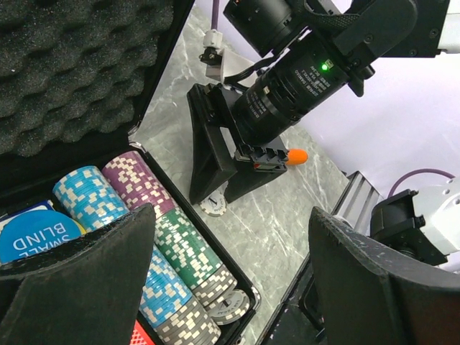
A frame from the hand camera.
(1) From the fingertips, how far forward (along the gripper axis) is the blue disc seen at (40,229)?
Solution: 2.3 centimetres
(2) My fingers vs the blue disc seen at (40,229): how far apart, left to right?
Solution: 13.6 centimetres left
